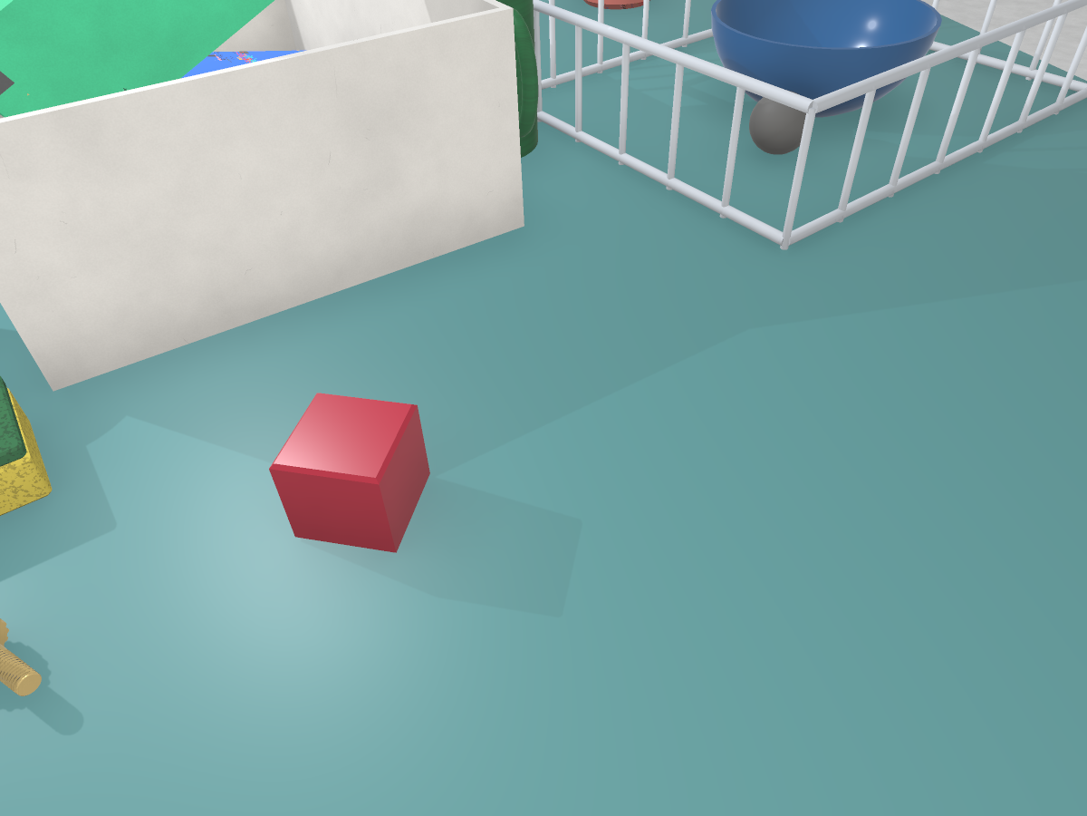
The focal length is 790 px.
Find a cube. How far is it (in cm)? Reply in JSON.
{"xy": [352, 471], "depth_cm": 26.9}
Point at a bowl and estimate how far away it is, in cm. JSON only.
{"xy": [822, 31], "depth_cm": 62.1}
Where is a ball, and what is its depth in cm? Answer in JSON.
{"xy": [776, 127], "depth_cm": 50.2}
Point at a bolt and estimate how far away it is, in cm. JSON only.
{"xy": [15, 668], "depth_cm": 24.8}
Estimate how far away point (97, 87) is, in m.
0.373
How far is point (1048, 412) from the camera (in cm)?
33.8
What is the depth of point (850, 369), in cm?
36.3
